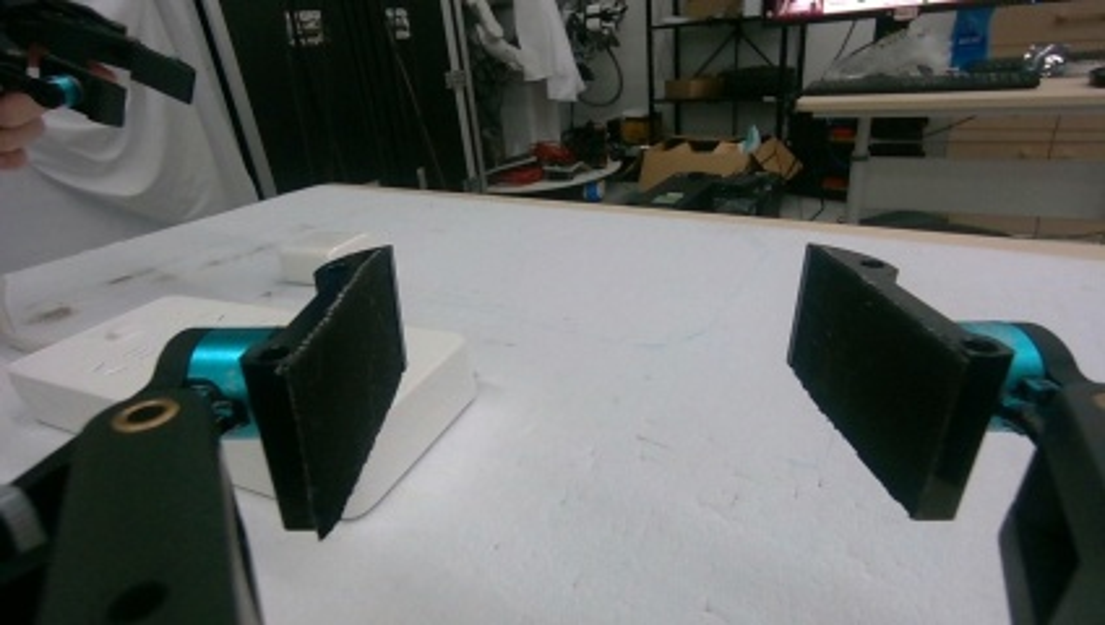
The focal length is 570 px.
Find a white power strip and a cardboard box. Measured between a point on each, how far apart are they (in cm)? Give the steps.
White power strip: at (79, 376), depth ≈ 25.1 cm
Cardboard box: at (684, 154), depth ≈ 252.5 cm
Offset in the image plane ≈ 108.1 cm
Depth offset = 252.5 - 25.1 = 227.4 cm
Straight-line distance = sqrt(offset in the image plane^2 + depth offset^2) = sqrt(108.1^2 + 227.4^2) = 251.8 cm
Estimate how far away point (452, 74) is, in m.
2.55
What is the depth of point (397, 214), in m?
0.56
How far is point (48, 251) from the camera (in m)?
1.51
